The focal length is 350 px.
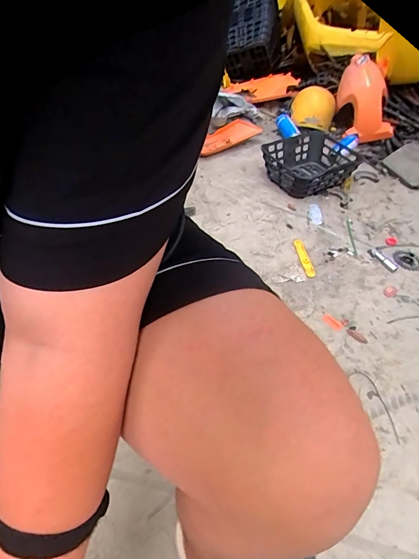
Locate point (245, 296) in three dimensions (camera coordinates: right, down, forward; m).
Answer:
(0.025, 0.012, 0.244)

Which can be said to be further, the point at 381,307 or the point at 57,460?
the point at 381,307

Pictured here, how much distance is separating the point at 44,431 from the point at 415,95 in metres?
1.80

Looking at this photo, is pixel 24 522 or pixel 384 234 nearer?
pixel 24 522

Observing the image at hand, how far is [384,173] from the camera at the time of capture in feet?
4.16

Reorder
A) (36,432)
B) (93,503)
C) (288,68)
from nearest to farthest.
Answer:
(36,432) → (93,503) → (288,68)

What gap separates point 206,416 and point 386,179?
52.28 inches

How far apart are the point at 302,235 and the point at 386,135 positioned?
2.099ft

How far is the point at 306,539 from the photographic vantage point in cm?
19.7

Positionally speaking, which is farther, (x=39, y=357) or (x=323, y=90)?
(x=323, y=90)

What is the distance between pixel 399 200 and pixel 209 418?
1216 millimetres

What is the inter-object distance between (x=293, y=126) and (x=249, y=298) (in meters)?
1.38

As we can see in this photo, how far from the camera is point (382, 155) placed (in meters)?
1.32

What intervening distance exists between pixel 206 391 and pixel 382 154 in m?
1.42

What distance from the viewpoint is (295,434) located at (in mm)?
179

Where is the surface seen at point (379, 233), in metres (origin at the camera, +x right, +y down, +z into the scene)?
(0.529, -0.145, 1.078)

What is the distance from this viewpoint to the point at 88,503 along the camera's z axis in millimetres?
237

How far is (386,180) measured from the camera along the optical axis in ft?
4.13

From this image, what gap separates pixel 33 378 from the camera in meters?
0.21

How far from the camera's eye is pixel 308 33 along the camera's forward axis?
5.082 feet

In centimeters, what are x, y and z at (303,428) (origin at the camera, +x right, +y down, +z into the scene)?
(4.9, 7.7, 18.0)

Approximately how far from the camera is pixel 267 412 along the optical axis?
0.18 metres

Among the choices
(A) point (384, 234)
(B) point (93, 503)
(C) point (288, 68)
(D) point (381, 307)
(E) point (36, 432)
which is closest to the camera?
(E) point (36, 432)
